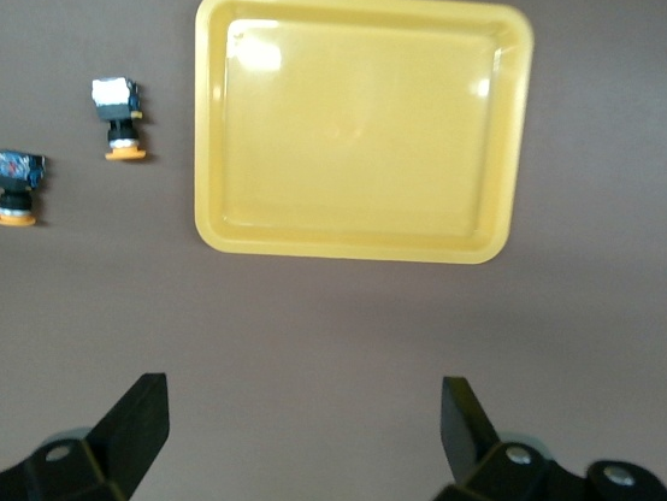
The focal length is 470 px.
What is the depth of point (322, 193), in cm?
51.1
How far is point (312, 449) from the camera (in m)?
0.569
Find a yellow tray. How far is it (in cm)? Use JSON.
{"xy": [361, 119], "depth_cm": 49.8}
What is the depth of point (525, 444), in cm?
10.7
